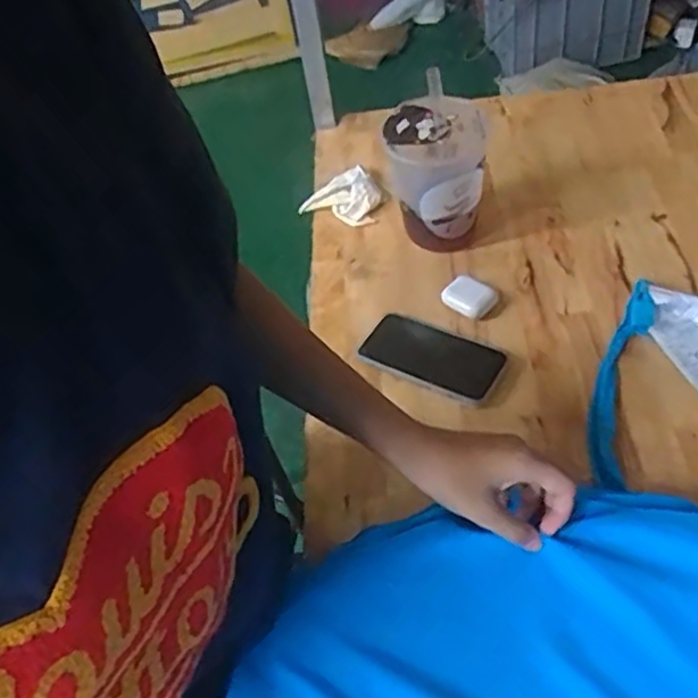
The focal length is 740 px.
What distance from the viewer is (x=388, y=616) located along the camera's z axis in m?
0.54

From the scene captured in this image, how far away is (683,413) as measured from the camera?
67.5 cm

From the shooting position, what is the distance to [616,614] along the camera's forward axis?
0.51 m

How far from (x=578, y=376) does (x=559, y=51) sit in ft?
6.83

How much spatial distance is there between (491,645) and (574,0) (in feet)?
7.61

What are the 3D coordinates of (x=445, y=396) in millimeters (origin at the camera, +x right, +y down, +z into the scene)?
(92, 45, 713)

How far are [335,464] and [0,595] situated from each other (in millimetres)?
451

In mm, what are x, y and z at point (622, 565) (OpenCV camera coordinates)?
(194, 154, 527)

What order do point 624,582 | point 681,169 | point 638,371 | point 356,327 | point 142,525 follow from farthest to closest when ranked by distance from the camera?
point 681,169, point 356,327, point 638,371, point 624,582, point 142,525

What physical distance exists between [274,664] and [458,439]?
206mm

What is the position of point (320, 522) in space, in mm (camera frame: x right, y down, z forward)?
(-25, 151, 645)

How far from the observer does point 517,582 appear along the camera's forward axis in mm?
539

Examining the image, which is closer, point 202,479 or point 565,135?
point 202,479

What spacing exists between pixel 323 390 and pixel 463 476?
11.6 cm

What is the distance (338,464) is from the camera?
0.68 m

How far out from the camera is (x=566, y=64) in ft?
8.07

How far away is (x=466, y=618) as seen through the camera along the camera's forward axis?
0.53 metres

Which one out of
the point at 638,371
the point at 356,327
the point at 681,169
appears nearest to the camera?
the point at 638,371

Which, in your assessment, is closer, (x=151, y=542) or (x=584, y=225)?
(x=151, y=542)

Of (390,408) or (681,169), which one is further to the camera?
(681,169)

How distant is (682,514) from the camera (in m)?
0.54

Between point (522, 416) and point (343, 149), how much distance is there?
0.53 meters

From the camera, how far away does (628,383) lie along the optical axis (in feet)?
2.34
